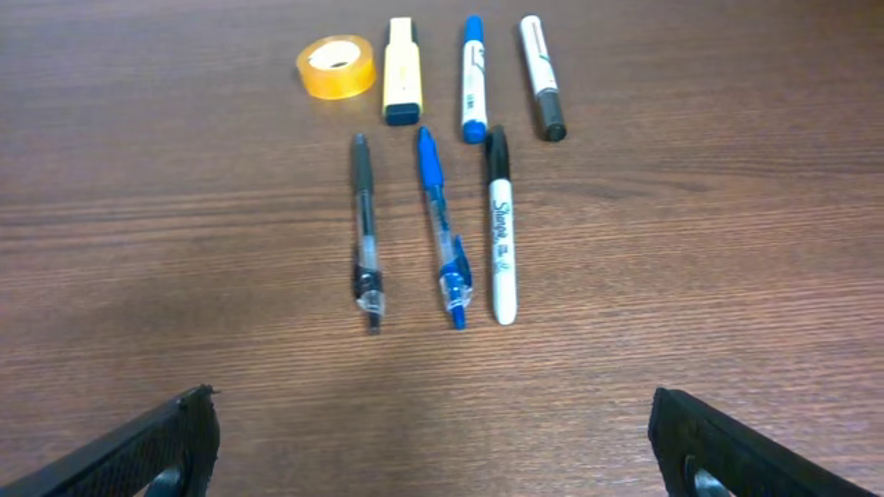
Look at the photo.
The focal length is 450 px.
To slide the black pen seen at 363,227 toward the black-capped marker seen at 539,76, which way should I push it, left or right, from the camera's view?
Right.
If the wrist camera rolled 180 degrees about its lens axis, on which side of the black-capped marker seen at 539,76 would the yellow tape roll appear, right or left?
Right.
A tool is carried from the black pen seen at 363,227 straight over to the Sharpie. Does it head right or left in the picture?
Right.
